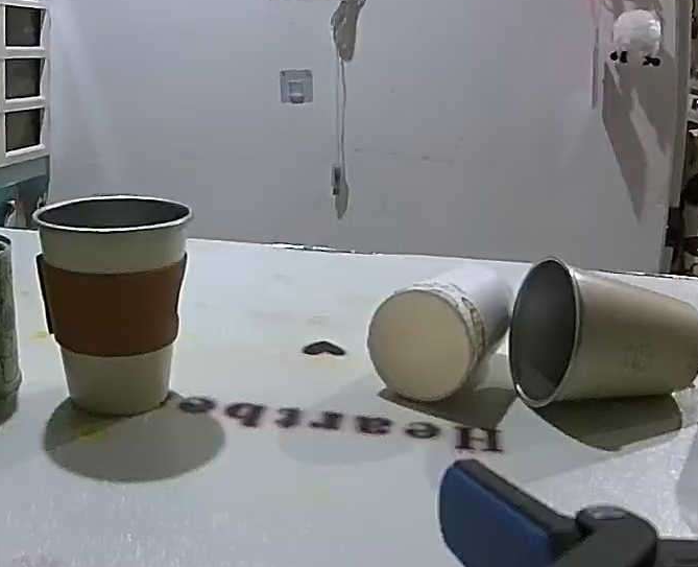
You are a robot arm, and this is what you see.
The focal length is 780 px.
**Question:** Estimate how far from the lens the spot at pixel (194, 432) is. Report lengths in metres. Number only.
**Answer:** 0.376

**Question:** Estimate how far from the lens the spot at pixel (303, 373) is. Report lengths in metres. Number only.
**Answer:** 0.460

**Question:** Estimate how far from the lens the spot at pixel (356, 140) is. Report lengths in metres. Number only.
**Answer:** 1.292

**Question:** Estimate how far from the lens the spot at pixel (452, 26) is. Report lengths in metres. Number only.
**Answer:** 1.217

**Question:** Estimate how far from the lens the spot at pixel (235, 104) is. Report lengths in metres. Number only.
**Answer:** 1.297

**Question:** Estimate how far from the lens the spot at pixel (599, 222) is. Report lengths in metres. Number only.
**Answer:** 1.276

